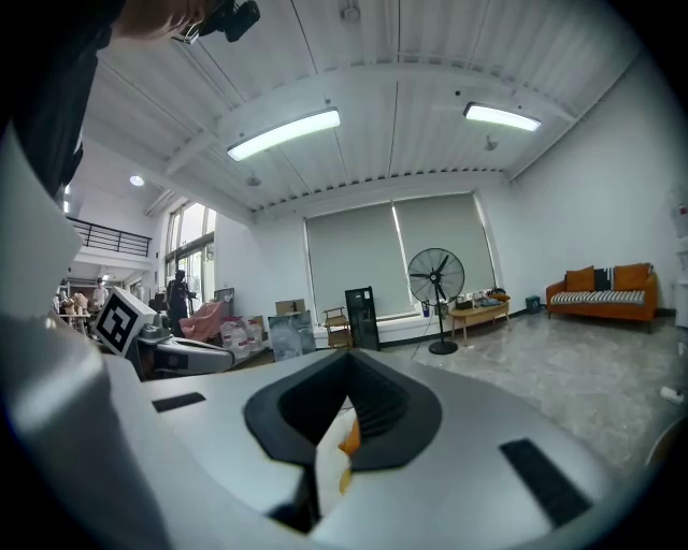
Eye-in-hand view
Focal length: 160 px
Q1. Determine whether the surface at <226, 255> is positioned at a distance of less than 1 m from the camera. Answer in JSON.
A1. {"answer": false}

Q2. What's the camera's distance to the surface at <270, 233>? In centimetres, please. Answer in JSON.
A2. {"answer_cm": 314.4}

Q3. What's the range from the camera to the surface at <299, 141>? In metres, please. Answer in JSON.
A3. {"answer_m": 1.646}

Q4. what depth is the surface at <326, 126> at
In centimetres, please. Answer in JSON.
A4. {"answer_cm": 121.1}

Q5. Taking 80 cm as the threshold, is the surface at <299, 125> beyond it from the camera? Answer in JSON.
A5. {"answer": true}

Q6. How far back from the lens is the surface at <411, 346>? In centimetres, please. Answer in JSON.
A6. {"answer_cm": 241.5}

